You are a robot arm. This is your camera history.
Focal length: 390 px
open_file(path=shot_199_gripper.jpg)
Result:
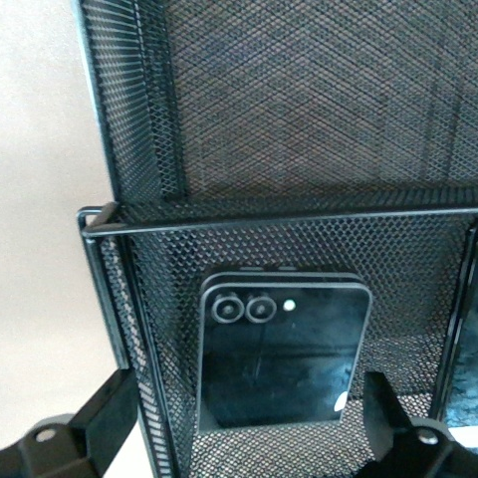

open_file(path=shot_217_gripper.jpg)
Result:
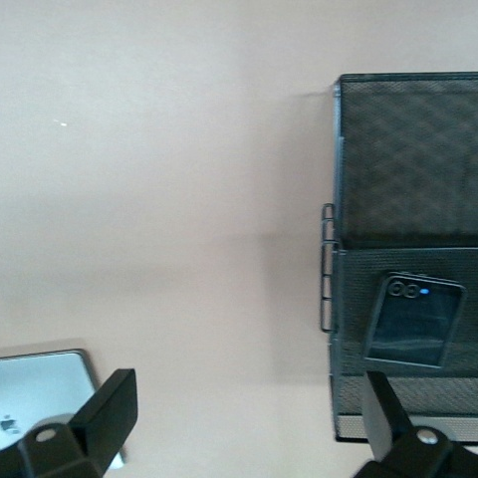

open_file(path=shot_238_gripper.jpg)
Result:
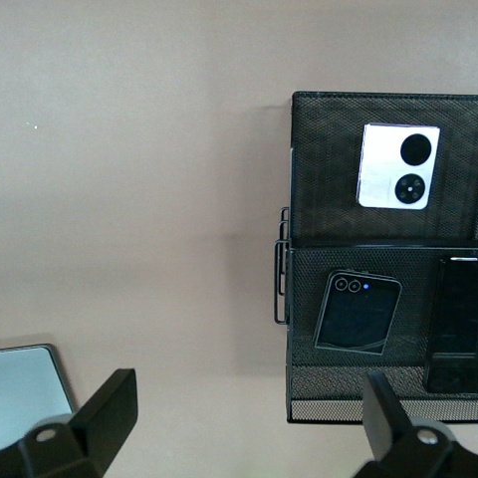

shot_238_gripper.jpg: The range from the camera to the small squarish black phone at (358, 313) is thirty-eight centimetres.
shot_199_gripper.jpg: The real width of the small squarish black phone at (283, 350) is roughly seven centimetres.
